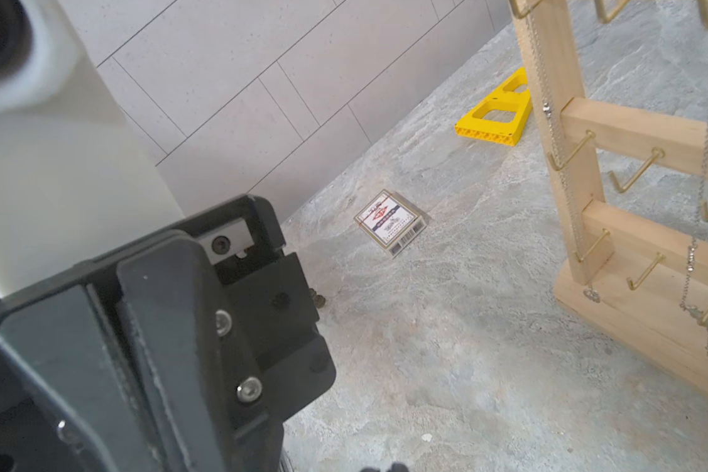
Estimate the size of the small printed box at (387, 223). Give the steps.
Real size ≈ 6.2 cm
Edges: (373, 238), (408, 203)
Size in the image = √((408 − 373)² + (238 − 203)²) = 49 px
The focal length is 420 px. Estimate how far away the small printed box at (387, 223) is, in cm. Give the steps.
Depth = focal length × real size / size in the image = 420 × 6.2 / 49 = 53.1 cm
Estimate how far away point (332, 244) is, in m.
0.607
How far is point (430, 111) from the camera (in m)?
0.680
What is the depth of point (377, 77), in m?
0.744
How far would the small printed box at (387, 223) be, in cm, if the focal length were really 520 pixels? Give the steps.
Depth = focal length × real size / size in the image = 520 × 6.2 / 49 = 65.8 cm
